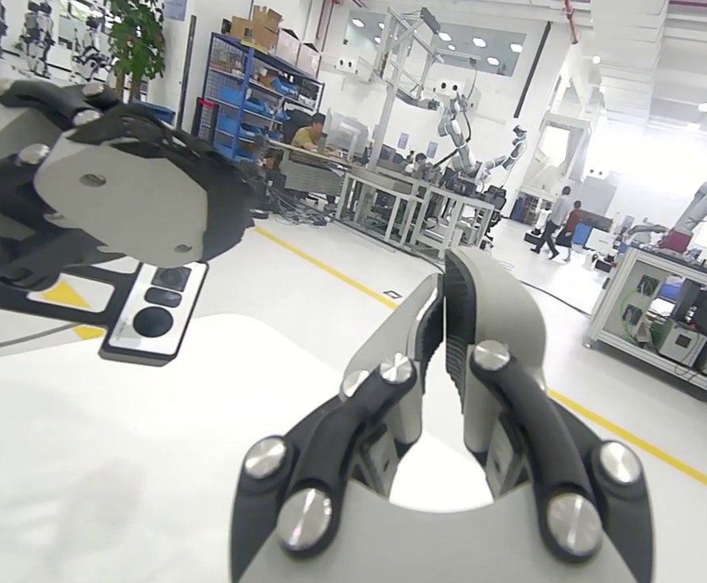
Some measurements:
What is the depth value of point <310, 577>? Around 55 millimetres.
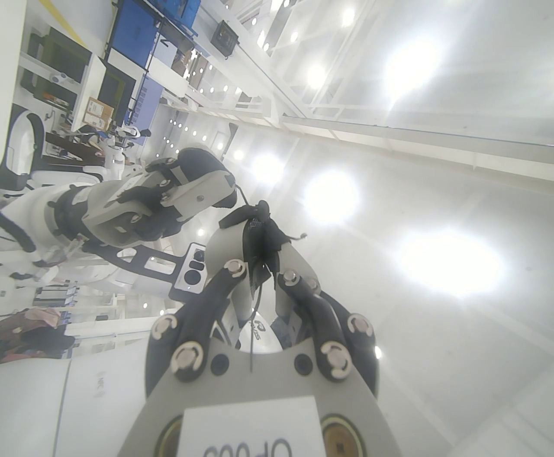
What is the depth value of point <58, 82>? Around 1369 millimetres.
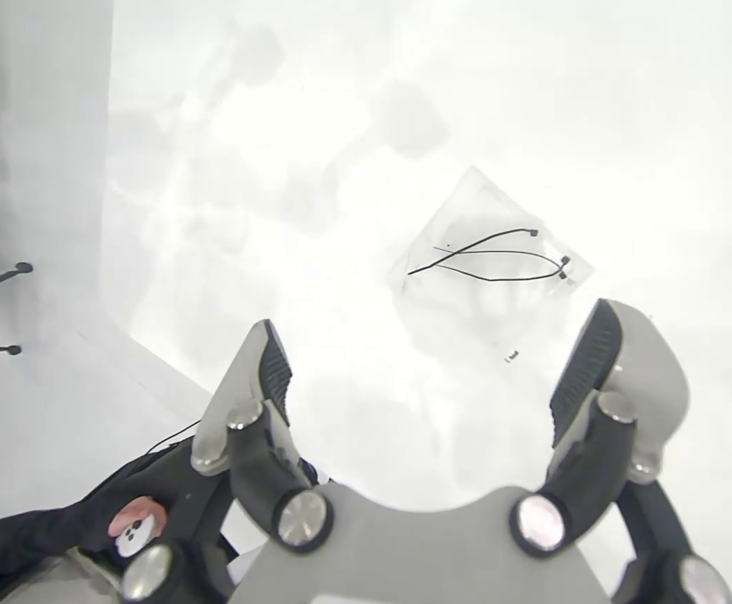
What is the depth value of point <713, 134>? Around 139 millimetres.
